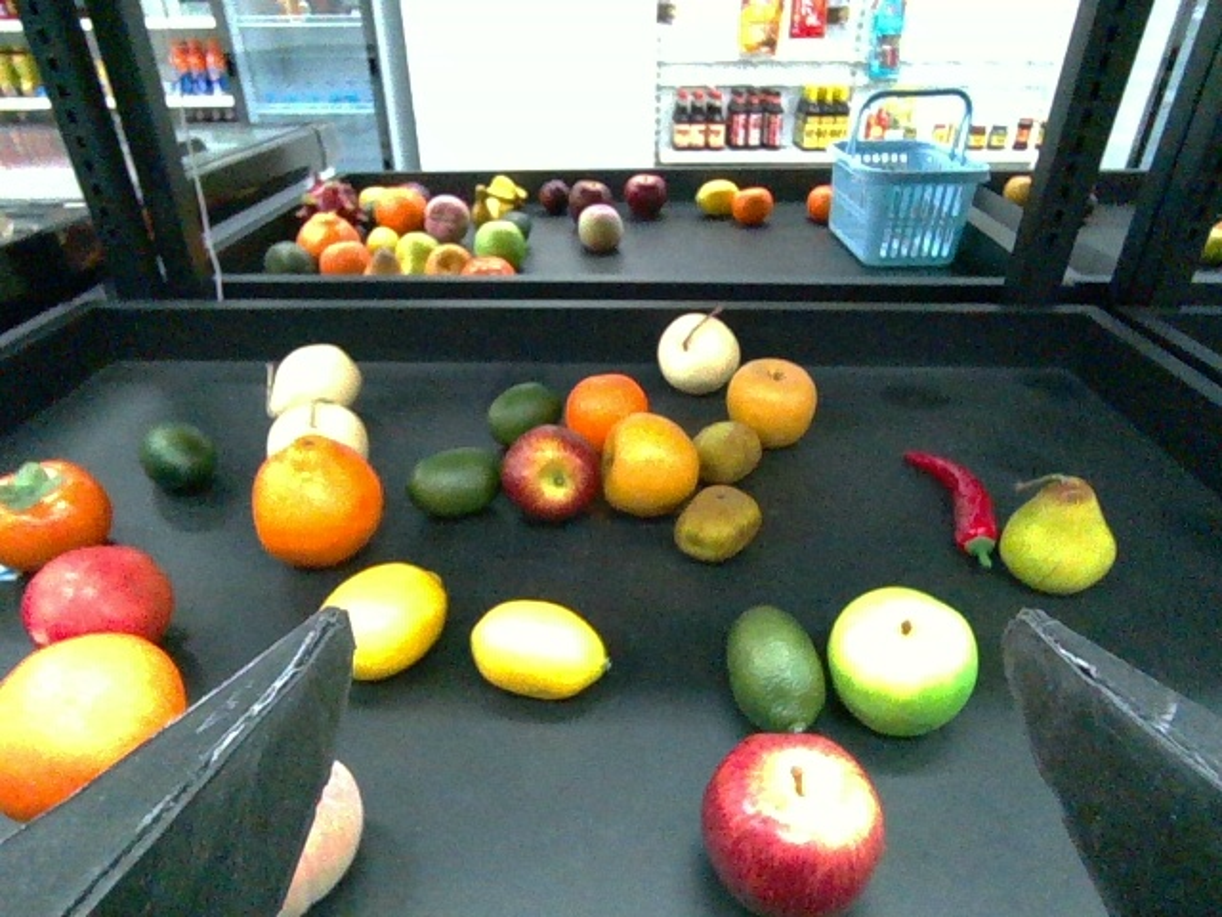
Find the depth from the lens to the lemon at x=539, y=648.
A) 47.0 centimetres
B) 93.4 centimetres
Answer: A
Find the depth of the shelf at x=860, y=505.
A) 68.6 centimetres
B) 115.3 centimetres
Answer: A
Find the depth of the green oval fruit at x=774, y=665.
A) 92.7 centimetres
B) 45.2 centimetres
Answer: B
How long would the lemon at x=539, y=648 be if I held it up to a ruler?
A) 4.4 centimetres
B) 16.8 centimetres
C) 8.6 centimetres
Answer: C
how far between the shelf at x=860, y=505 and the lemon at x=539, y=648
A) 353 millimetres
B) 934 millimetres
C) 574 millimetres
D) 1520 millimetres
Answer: A
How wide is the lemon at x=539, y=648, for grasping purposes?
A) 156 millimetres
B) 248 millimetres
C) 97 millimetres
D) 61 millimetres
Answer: D
